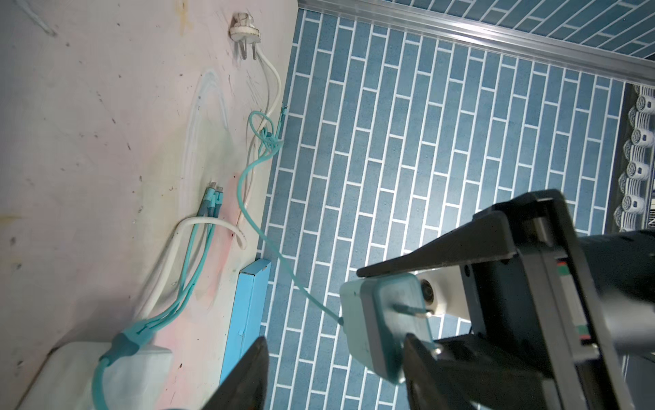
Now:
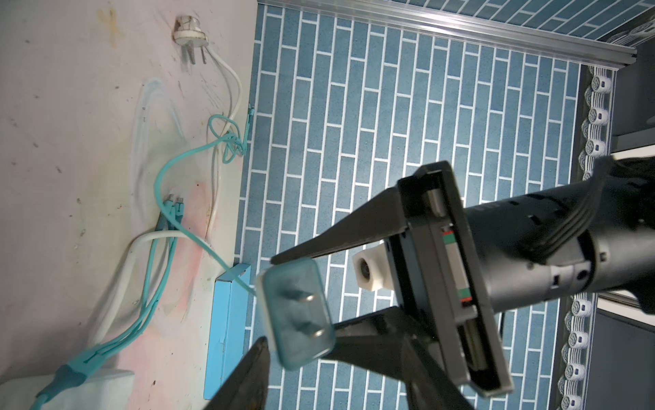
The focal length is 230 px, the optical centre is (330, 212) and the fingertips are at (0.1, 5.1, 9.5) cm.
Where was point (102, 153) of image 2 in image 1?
[163, 135]
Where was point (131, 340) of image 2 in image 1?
[171, 320]
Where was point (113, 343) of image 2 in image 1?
[156, 320]
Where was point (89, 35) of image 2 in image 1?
[164, 23]
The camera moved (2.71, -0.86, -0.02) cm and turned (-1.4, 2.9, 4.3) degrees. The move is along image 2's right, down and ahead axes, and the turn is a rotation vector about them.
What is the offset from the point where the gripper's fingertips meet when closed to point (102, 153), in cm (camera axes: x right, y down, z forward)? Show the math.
Match in image 1: (163, 135)
Lens distortion: small
Without the rotation = (163, 135) rotated by (1.4, -2.9, -4.3) degrees = (137, 139)
Disparity in x = 137 - 102 = 35 px
Pixels from centre = 137 - 330 = -193 px
Depth = (focal length · move right - pixels from centre · move ahead) / disparity = (230 · 2.71 - (-193) · (-0.02)) / 35 = (623.3 - 3.86) / 35 = 619.44 / 35 = 17.7 cm
Right of the camera ≈ -17.6 cm
Down from the camera ≈ -4.2 cm
From the fingertips = (right, down, depth) - fingertips = (-17.6, -4.2, 17.7) - (0.1, 5.1, 9.5) = (-17.7, -9.3, 8.2) cm
Is that point where the fingertips would close? no
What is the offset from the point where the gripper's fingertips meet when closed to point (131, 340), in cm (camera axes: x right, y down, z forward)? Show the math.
Match in image 1: (171, 320)
Lens distortion: small
Without the rotation = (171, 320) rotated by (1.4, -2.9, -4.3) degrees = (164, 329)
Disparity in x = 164 - 131 = 33 px
Pixels from centre = 164 - 330 = -166 px
Depth = (focal length · move right - pixels from centre · move ahead) / disparity = (230 · 2.71 - (-166) · (-0.02)) / 33 = (623.3 - 3.32) / 33 = 619.98 / 33 = 18.8 cm
Right of the camera ≈ -16.3 cm
Down from the camera ≈ 9.8 cm
From the fingertips = (right, down, depth) - fingertips = (-16.3, 9.8, 18.8) - (0.1, 5.1, 9.5) = (-16.4, 4.7, 9.3) cm
Is that point where the fingertips would close? no
